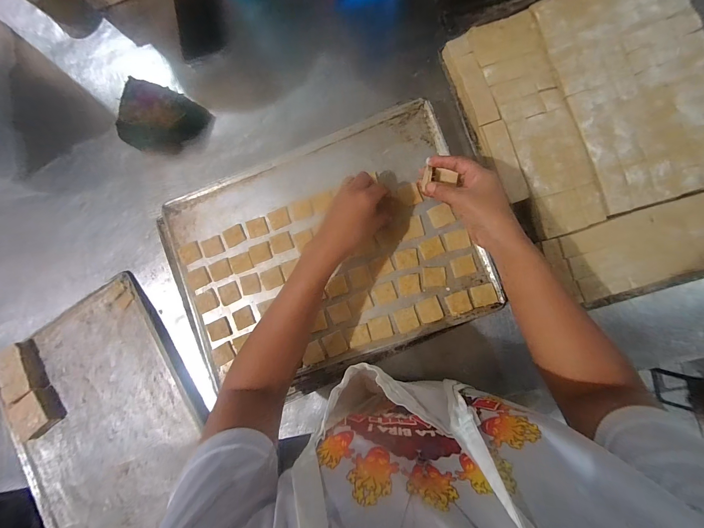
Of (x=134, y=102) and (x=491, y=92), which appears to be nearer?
(x=491, y=92)

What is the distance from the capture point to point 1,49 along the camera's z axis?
559 millimetres

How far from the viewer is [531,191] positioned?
0.44m

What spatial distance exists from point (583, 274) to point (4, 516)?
1064 mm

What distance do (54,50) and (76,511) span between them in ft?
2.65

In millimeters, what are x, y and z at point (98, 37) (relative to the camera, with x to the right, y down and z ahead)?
(-468, -418, 564)

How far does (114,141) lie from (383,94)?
1.577ft

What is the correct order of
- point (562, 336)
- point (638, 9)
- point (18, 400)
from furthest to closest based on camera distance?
point (18, 400) → point (638, 9) → point (562, 336)

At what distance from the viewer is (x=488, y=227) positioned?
362 millimetres

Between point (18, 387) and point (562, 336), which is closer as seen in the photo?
point (562, 336)

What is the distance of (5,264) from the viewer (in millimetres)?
587

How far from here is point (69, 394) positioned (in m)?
0.53

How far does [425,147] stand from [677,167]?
1.098 feet

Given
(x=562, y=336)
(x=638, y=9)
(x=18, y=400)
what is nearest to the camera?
(x=562, y=336)

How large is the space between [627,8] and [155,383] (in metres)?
0.97

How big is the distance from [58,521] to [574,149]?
3.139ft

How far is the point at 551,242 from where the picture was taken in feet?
1.43

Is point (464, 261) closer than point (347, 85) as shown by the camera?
Yes

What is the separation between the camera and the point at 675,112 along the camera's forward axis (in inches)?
16.16

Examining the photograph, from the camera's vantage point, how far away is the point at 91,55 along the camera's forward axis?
0.55 meters

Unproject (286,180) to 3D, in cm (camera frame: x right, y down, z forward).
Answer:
(-10.3, -13.1, 47.5)

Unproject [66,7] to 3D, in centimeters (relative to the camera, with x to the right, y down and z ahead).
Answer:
(-53.7, -48.2, 57.3)

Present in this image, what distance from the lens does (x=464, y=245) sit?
43.9 centimetres
